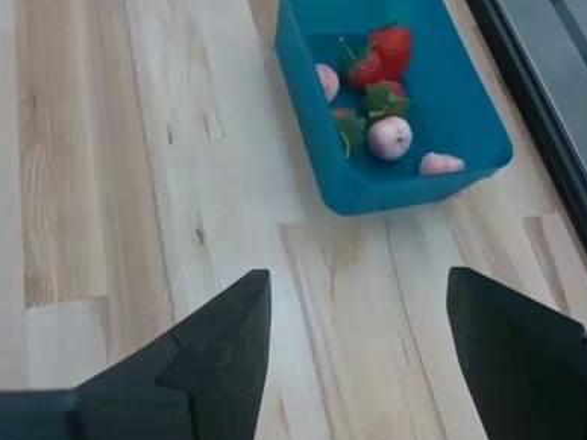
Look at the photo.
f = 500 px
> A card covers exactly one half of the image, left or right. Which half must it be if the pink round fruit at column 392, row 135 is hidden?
Right.
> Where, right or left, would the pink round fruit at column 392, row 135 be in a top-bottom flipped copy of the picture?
Right.
